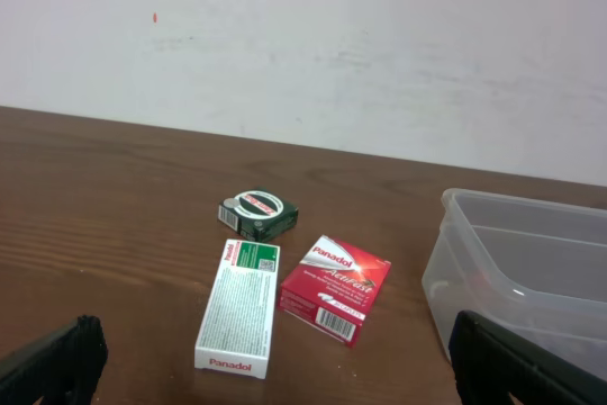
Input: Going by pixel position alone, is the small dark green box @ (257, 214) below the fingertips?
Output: Nope
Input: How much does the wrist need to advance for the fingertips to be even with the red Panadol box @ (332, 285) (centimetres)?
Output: 17.0 cm
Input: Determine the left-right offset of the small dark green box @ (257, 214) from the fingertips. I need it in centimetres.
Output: 1.2 cm left
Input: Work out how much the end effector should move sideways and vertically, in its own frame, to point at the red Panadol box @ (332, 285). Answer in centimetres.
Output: 5.2 cm right, 12.1 cm down
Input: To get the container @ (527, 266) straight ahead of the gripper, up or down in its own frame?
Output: Down
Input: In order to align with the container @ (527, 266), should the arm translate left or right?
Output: Right
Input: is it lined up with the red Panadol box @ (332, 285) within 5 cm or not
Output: Nope
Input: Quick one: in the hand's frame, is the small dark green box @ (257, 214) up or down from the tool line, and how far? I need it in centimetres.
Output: 10.6 cm down
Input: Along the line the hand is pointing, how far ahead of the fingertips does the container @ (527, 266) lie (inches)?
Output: 8.7 in
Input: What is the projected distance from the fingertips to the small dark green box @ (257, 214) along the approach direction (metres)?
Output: 0.268 m
